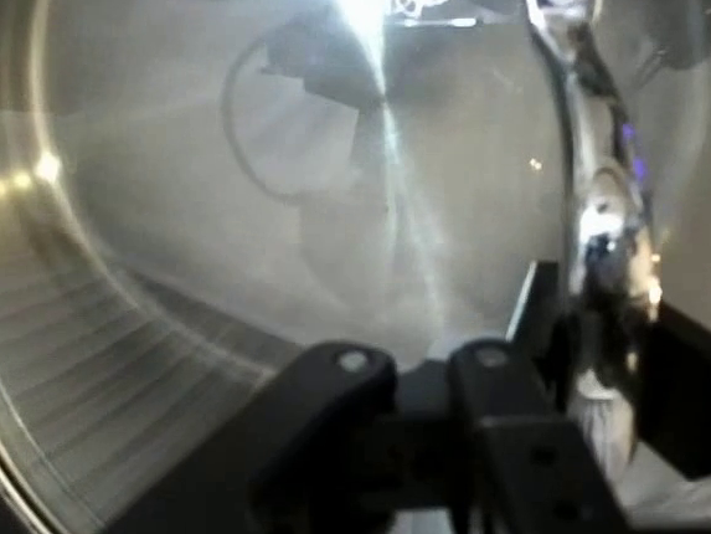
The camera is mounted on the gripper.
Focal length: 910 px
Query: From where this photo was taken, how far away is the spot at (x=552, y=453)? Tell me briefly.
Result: About 3.8 inches from the camera.
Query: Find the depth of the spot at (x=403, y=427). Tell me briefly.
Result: The spot at (x=403, y=427) sits about 4.6 inches away.
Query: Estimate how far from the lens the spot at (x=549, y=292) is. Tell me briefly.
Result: It's roughly 5.9 inches from the lens.
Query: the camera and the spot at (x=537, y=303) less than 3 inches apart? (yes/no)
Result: no
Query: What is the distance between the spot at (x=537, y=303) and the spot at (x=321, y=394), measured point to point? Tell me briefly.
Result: Straight line: 1.8 inches.
